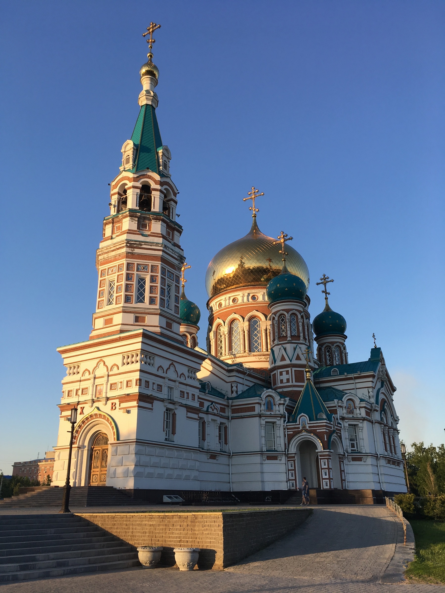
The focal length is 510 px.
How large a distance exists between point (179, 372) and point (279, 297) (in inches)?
398

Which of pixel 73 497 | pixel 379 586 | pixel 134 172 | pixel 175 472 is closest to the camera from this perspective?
pixel 379 586

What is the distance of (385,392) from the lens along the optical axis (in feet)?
104

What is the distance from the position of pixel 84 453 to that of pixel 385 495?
15.6 meters

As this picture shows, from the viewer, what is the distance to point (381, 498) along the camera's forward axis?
2536 centimetres

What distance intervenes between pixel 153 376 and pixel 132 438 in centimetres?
271

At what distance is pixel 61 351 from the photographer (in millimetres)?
23547

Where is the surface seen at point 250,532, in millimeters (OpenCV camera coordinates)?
(572, 4856, 10516)

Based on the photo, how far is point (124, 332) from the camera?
2203 centimetres

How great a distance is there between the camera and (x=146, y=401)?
67.9ft

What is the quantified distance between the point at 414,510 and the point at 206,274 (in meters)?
22.1

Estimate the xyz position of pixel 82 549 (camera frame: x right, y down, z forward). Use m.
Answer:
(-2.76, 4.97, 10.05)

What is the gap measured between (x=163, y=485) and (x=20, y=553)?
457 inches

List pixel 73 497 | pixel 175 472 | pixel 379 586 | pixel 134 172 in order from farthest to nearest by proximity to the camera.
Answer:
1. pixel 134 172
2. pixel 175 472
3. pixel 73 497
4. pixel 379 586

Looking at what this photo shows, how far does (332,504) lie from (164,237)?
47.1 feet

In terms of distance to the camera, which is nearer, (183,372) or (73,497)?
(73,497)

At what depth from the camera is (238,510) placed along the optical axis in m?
11.9

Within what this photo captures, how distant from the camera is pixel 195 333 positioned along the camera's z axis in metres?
34.9

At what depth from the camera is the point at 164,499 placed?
20.0 metres

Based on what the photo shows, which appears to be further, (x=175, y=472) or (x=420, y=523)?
(x=175, y=472)

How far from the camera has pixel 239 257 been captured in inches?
1384

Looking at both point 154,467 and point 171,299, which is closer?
point 154,467

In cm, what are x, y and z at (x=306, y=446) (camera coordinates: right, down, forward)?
(446, 796, 2720)
